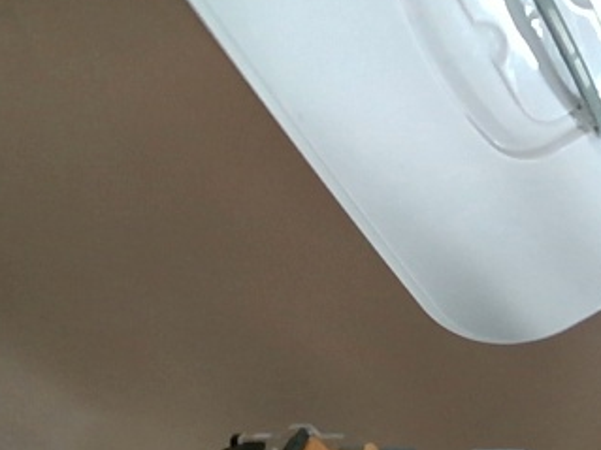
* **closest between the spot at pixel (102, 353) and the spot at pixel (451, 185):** the spot at pixel (451, 185)
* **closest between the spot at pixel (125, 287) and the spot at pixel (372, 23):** the spot at pixel (372, 23)
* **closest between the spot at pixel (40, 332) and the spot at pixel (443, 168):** the spot at pixel (443, 168)
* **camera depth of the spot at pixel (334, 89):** 323 mm
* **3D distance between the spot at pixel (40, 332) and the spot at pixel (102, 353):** 45 mm
